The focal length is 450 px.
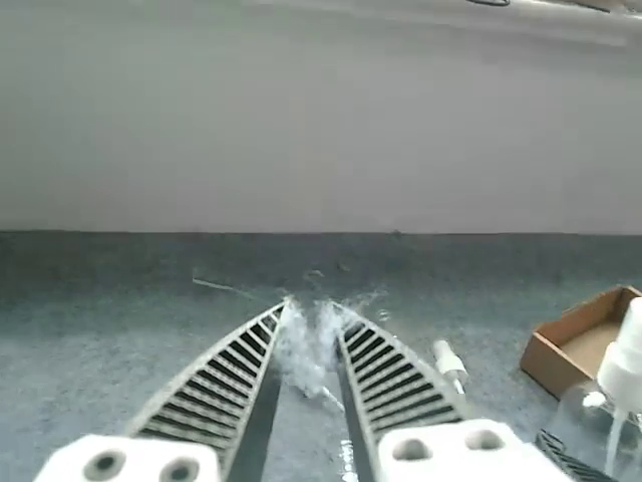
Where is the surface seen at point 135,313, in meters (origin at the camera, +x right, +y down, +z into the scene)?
(-0.163, 0.065, 0.400)

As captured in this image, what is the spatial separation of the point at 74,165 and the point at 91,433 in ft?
0.901

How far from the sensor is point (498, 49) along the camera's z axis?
1.514ft

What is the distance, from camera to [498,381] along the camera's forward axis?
14.72 inches

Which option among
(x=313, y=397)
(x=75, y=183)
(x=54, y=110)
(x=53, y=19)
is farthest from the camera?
(x=75, y=183)

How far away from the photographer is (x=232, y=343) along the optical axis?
0.111 metres

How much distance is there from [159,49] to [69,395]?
298 mm

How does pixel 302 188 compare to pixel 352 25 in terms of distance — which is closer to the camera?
pixel 352 25

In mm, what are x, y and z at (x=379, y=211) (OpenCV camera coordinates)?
(72, -35, 553)

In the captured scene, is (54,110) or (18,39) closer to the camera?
(18,39)

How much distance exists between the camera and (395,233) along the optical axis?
1.778 feet

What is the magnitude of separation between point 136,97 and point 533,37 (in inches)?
15.63

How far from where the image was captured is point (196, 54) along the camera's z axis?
41.8 centimetres

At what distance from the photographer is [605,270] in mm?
516

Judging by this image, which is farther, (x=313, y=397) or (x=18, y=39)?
(x=18, y=39)

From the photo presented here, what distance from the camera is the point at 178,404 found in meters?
0.089

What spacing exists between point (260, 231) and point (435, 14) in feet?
0.939

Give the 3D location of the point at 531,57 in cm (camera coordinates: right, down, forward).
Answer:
(21.8, -18.9, 47.2)

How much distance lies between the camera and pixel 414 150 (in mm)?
514

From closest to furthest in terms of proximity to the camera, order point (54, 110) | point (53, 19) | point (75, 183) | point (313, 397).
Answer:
point (313, 397)
point (53, 19)
point (54, 110)
point (75, 183)

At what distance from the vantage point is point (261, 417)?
0.325 feet

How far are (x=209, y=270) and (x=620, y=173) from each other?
0.524m

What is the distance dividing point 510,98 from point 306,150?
22.9cm
